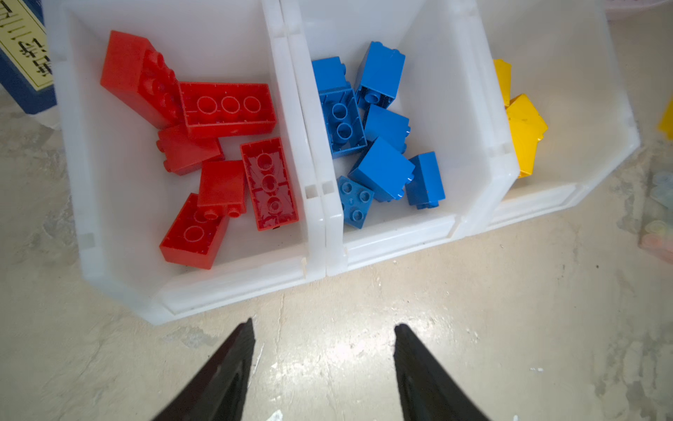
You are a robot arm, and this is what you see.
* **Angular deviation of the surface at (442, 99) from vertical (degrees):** 3°
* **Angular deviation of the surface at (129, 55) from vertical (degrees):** 88°
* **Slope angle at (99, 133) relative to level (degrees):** 84°
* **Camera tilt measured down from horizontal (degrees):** 79°
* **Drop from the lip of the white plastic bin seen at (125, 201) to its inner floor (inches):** 2.9 in
